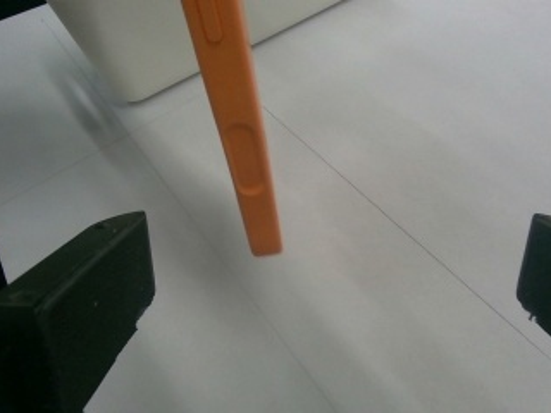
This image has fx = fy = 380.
Find the real distance, not the image one, between the spot at pixel <138, 221> and the white bin at <167, 43>. (in metres) About 0.235 meters.
The spot at pixel <333, 195> and the spot at pixel <104, 104>: distance (metres)? I get 0.207 meters.
How far is the spot at pixel <503, 260> from the spot at pixel <482, 140> (metres)? Looks like 0.088 meters.
